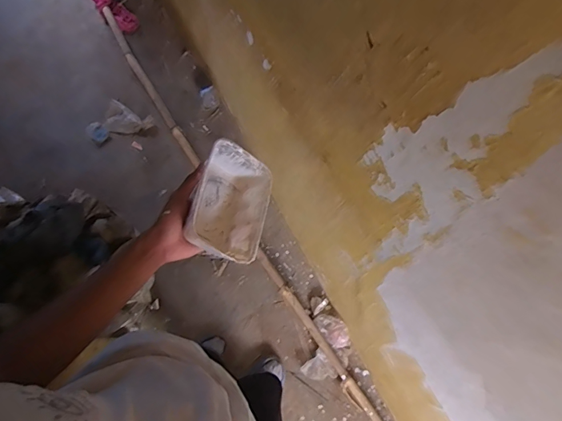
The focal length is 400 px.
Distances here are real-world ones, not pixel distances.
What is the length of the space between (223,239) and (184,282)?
97.2 centimetres

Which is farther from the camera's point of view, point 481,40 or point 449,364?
point 449,364

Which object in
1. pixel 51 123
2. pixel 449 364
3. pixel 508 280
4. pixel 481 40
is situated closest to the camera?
pixel 481 40

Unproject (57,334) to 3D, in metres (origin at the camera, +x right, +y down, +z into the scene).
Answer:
(-0.277, 0.154, 0.479)

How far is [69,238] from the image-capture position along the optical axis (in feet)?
4.290

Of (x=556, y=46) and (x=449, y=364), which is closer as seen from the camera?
(x=556, y=46)

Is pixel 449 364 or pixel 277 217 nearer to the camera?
pixel 449 364

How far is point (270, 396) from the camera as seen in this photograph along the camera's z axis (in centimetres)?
95.4

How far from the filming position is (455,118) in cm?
60.2

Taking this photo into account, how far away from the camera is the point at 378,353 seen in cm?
132.6

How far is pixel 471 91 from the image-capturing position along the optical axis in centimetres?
55.3

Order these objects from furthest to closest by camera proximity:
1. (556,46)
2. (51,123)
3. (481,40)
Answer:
(51,123) → (481,40) → (556,46)

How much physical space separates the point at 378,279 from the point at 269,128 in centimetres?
59.9

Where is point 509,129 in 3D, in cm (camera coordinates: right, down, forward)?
(28.8, -10.2, 53.2)

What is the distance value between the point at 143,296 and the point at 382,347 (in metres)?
0.856

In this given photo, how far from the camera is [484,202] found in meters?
0.624

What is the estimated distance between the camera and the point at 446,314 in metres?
0.869

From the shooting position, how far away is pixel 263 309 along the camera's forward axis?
1.529 meters

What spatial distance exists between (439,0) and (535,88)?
0.166 metres

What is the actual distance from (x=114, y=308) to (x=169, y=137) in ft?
4.111

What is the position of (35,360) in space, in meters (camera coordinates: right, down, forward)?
(-0.296, 0.182, 0.463)

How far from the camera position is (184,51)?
1785 millimetres

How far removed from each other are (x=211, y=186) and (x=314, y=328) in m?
1.040
